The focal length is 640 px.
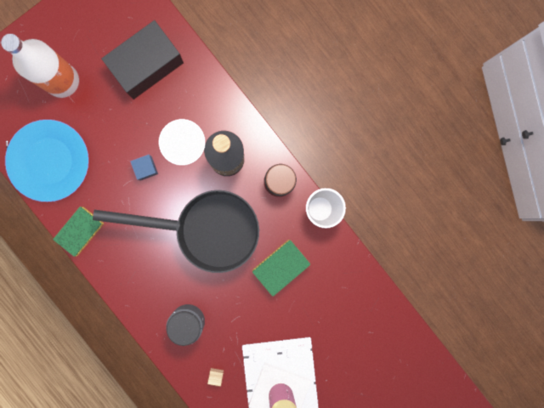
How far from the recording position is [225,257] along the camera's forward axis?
1.40 m

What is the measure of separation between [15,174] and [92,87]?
25.0 cm

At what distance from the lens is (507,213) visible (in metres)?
2.16

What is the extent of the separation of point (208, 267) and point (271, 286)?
140 mm

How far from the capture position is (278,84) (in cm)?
213.9

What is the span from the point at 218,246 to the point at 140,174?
22.9 centimetres

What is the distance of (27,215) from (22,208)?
0.03 meters

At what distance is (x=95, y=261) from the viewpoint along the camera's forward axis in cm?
139.3

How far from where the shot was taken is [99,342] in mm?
2099

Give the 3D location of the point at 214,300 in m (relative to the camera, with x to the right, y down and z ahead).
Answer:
(-0.125, 0.211, 1.401)

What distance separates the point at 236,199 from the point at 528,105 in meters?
1.01

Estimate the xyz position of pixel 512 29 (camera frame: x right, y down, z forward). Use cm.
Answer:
(81.7, -59.3, 217.3)

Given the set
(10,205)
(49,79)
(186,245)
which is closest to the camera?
(49,79)

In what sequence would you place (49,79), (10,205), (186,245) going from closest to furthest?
(49,79) < (186,245) < (10,205)

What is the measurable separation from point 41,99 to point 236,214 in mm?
494

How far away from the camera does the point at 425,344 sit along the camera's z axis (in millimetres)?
1416

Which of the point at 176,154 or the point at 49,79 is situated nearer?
the point at 49,79

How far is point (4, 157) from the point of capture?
1.39 meters

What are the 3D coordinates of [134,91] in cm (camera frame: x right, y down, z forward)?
(-29.0, -23.8, 135.2)

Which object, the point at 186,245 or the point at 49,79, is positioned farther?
the point at 186,245

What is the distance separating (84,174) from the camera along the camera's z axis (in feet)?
4.53

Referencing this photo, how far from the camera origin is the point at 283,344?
1.39 metres
